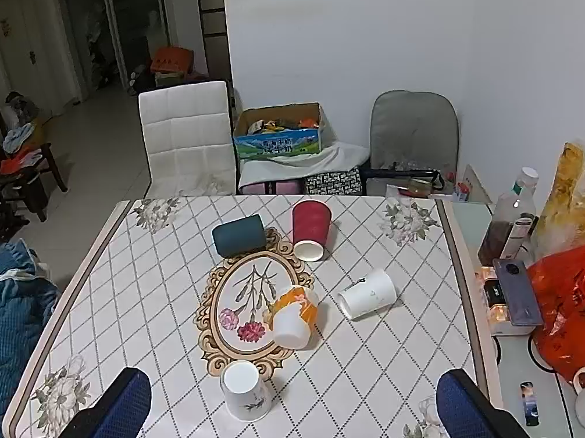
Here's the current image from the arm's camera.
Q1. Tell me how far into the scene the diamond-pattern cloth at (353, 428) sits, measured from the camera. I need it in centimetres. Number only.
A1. 49.4

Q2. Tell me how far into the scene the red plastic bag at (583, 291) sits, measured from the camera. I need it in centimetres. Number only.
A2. 45.6

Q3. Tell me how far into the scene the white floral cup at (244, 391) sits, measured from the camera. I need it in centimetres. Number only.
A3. 45.8

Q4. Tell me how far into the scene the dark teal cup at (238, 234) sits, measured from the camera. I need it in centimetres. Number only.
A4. 72.1

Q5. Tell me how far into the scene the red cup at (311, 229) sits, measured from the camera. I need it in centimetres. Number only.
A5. 71.2

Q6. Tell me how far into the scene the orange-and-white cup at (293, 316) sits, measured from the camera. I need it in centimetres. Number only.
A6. 56.5

